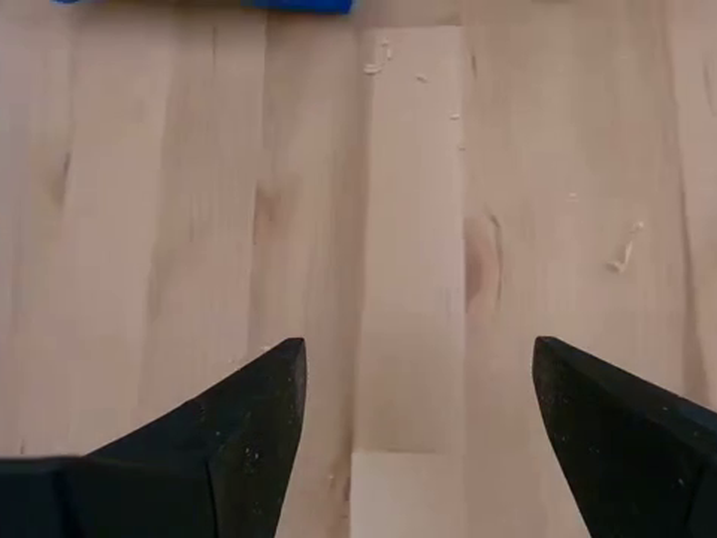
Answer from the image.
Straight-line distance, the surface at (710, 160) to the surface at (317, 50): 17.7 centimetres.
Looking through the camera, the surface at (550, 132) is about 20.4 centimetres away.
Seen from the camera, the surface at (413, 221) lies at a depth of 20.4 centimetres.
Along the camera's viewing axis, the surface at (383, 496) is 18.5 centimetres out.
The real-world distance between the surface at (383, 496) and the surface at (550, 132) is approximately 16.5 centimetres.
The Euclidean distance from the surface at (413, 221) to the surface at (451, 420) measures 8.2 centimetres.
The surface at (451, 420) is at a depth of 18.7 centimetres.
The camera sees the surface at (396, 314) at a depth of 19.7 centimetres.
